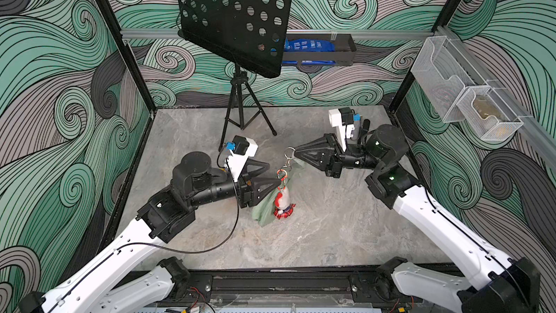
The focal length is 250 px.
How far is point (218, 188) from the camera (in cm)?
53.0
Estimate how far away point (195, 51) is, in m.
1.047
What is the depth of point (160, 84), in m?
1.177
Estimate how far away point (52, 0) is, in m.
0.687
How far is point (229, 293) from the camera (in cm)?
74.7
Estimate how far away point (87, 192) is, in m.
0.820
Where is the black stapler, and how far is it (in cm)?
(364, 128), 110.3 cm
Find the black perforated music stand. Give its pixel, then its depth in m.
(239, 9), 0.682 m
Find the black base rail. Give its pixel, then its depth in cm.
(328, 286), 75.9 cm
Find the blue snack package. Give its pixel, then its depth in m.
(298, 44), 0.938 m
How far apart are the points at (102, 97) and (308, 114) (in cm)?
85.1
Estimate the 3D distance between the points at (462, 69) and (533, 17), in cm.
20.1
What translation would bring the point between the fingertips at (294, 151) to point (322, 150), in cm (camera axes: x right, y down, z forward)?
6.1, -0.3, -2.7
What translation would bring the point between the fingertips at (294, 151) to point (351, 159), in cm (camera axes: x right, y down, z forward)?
12.1, 1.5, -3.6
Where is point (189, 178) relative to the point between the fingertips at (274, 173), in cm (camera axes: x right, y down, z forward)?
-16.1, -1.8, -14.4
